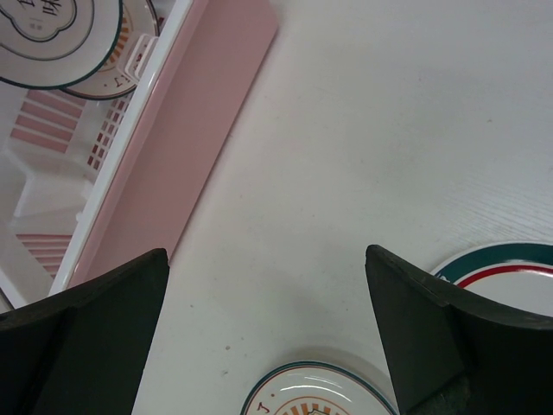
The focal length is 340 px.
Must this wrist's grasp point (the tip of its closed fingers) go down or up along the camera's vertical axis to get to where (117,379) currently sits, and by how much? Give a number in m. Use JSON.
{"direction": "down", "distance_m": 0.031}

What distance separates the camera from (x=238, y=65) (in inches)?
14.77

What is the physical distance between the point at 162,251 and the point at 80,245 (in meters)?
0.199

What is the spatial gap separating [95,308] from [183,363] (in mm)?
361

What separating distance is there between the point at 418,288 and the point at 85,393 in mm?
91

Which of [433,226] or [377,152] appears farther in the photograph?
[377,152]

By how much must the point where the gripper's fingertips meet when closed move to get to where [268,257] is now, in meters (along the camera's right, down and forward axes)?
(-0.006, 0.032, 0.226)

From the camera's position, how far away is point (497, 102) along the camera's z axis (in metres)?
0.293

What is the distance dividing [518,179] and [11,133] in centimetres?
60.5

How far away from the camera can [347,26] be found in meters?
0.374

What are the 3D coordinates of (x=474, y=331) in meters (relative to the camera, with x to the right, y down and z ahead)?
(0.038, 0.024, 0.066)

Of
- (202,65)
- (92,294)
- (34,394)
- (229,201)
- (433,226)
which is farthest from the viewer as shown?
(229,201)

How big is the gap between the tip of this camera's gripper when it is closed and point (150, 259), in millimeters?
48

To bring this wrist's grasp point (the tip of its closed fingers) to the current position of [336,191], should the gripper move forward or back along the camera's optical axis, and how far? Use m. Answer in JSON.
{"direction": "forward", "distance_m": 0.201}

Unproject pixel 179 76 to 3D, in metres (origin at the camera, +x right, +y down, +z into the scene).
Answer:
(-0.090, -0.122, 0.310)

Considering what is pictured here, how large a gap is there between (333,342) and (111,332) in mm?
268

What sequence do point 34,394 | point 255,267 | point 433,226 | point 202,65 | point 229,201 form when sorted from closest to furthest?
point 34,394 → point 433,226 → point 202,65 → point 255,267 → point 229,201

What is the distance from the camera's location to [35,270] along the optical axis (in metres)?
0.376

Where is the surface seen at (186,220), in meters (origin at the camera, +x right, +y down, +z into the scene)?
(-0.113, 0.012, 0.420)

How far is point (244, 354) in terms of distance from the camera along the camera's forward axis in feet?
1.217

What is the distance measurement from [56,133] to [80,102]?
60mm

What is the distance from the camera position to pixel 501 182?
0.927 ft

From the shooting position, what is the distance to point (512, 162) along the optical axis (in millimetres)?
281

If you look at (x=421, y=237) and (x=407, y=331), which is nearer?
(x=407, y=331)

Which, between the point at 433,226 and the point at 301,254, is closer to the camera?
the point at 433,226

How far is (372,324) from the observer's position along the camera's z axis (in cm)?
31.4

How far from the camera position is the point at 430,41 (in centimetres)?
32.8
